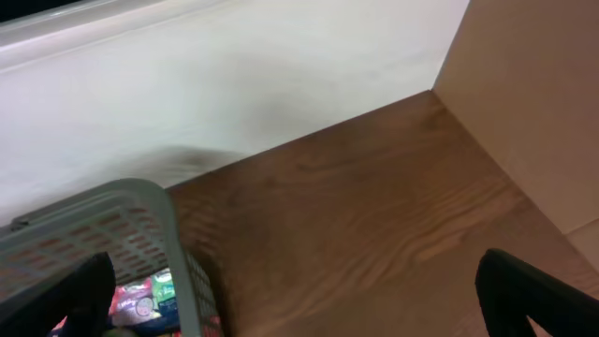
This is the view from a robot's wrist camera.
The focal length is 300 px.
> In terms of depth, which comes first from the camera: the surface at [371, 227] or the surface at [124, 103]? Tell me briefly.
The surface at [124, 103] is in front.
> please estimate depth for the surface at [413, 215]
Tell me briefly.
0.598 m.
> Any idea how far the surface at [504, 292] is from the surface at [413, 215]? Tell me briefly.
0.549 m or so.
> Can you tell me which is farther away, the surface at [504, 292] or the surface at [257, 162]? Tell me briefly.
I think the surface at [257, 162].
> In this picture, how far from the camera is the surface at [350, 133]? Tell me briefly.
0.715 m from the camera.
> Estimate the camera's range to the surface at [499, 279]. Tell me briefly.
0.083 m from the camera.
